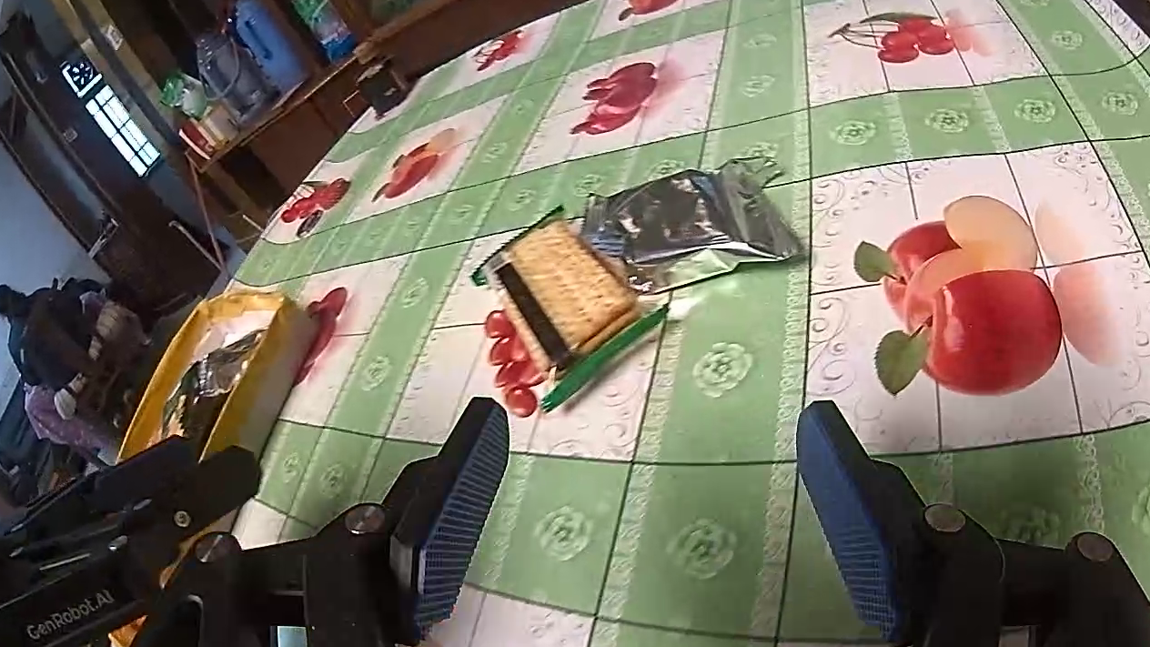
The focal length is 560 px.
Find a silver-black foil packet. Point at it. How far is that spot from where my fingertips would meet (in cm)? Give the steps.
Where the fingertips would meet: at (652, 418), depth ≈ 12.9 cm
Silver-black foil packet: at (690, 225), depth ≈ 22.9 cm
Forward = object depth - fingertip depth = 22.9 - 12.9 = 10.0 cm
Right of the fingertips ≈ 1.6 cm
Down from the fingertips ≈ -5.2 cm
Distance = √(forward² + right² + down²) = √(10.0² + 1.6² + (-5.2)²) = 11.4 cm
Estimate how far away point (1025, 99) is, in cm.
22.7
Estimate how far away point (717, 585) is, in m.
0.15
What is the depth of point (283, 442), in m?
0.28
